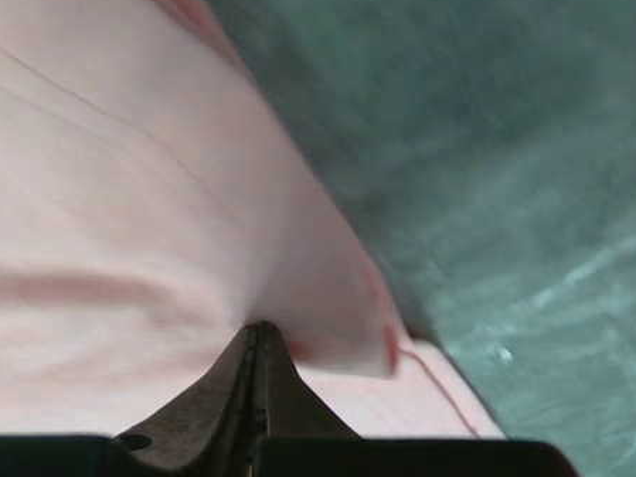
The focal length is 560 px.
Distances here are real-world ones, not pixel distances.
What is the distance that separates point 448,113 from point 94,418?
16.1 cm

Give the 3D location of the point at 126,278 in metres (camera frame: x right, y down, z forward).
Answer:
(-0.046, 0.009, 0.130)

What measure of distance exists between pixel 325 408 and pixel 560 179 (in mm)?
69

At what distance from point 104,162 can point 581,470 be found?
10.90 inches

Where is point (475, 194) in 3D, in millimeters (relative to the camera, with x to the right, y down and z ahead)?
(33, -9, 120)

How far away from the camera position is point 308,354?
0.160m

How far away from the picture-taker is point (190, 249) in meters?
0.124

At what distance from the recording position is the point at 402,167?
0.112 meters

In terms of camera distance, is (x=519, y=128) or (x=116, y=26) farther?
(x=519, y=128)

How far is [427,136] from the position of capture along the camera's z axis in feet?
0.349

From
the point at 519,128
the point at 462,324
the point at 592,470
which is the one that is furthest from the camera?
the point at 592,470

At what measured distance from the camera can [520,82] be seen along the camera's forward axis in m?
0.099

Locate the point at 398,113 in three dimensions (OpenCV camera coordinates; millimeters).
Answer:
(14, -22, 102)

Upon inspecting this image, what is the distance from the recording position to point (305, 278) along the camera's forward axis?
0.135 m

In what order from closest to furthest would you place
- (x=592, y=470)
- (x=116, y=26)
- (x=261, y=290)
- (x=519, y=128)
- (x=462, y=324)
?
(x=116, y=26), (x=519, y=128), (x=261, y=290), (x=462, y=324), (x=592, y=470)

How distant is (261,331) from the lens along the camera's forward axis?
0.137 m

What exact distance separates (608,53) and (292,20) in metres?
0.053

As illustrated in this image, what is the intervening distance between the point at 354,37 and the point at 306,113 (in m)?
0.016

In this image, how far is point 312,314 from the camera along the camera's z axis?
0.479 feet

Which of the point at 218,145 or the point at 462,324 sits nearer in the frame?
the point at 218,145

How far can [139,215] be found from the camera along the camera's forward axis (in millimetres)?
115

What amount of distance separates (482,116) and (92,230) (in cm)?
8.2

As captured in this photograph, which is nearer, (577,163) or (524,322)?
(577,163)
